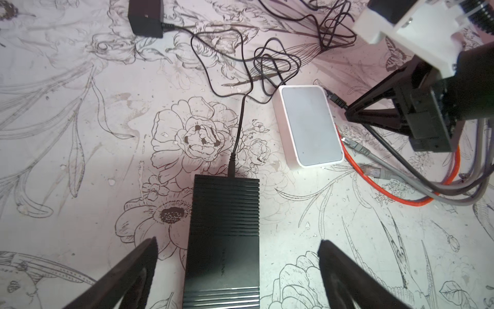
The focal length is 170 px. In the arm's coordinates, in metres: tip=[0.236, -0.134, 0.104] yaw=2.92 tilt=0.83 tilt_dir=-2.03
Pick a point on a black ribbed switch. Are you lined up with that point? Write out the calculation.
Black ribbed switch: pixel (224, 241)
Going straight down, the gripper lands at: (216, 237)
Gap right in the picture ≈ 0.008 m
Gap up in the picture ≈ -0.003 m
Picture right, in the arm's axes = (cos(yaw), sin(yaw)) = (cos(2.92), sin(2.92)) = (-0.976, 0.220)
Picture up, in the arm's axes = (-sin(yaw), cos(yaw)) = (-0.220, -0.976)
Move = gap right × picture right + gap up × picture up = 0.008 × (-0.976, 0.220) + (-0.003) × (-0.220, -0.976) = (-0.007, 0.005) m
New position = tip + move = (0.236, -0.134) + (-0.007, 0.005) = (0.229, -0.129) m
Length of the move = √((-0.007)² + 0.005²) = 0.009 m
Lined up (within 0.02 m)? 0.009 < 0.02, so yes
